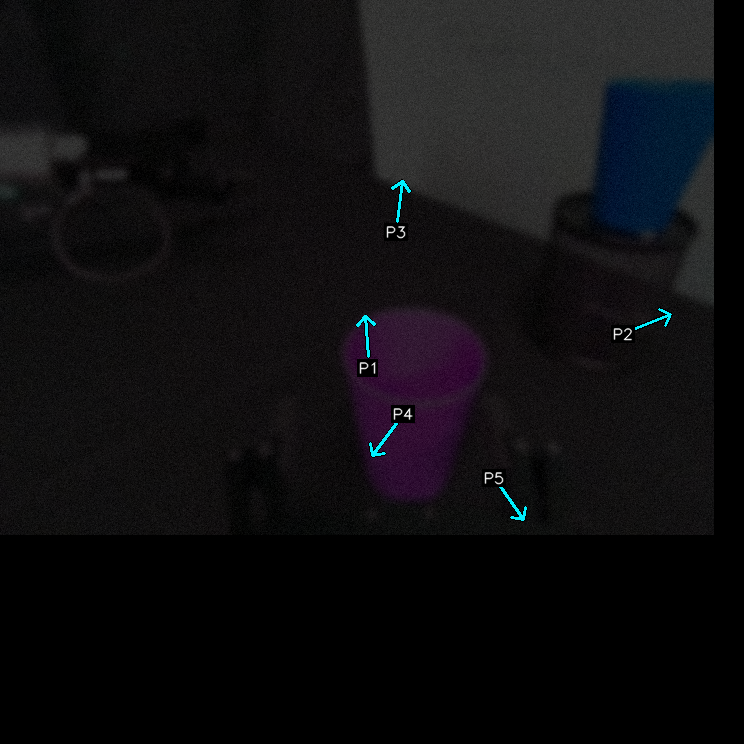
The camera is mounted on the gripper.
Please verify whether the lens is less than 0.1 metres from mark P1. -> no
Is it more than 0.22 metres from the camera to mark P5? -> no
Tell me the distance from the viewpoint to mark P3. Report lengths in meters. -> ~1.057 metres
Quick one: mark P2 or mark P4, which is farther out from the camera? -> mark P2
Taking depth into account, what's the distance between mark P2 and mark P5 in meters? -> ~0.317 metres
